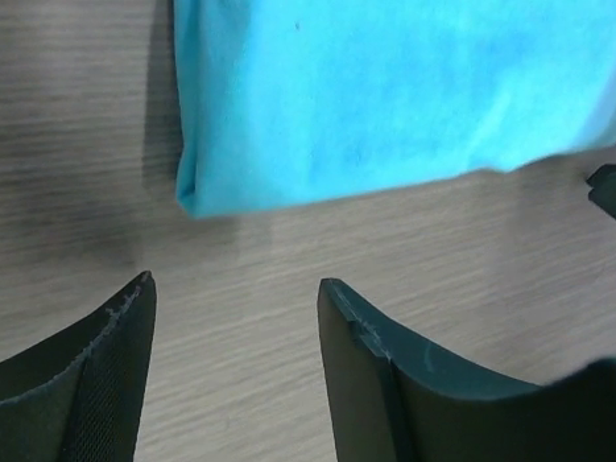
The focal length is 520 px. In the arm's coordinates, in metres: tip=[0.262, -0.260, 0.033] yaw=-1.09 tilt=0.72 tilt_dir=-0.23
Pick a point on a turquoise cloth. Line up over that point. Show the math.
Turquoise cloth: pixel (369, 46)
Spot straight below the gripper: (205, 260)
Error right in the image ≈ 0.043 m
Error up in the image ≈ 0.065 m
Image right, in the arm's axes = (cos(yaw), sin(yaw)) = (cos(-1.09), sin(-1.09)) = (0.462, -0.887)
Image up, in the arm's axes = (-sin(yaw), cos(yaw)) = (0.887, 0.462)
Move = error right × image right + error up × image up = 0.043 × (0.462, -0.887) + 0.065 × (0.887, 0.462) = (0.078, -0.008) m
Goal = tip + move = (0.262, -0.260) + (0.078, -0.008) = (0.340, -0.268) m
Distance to move = √(0.078² + (-0.008)²) = 0.078 m
Lined up before the move (within 0.02 m)? 0.078 ≥ 0.02, so no
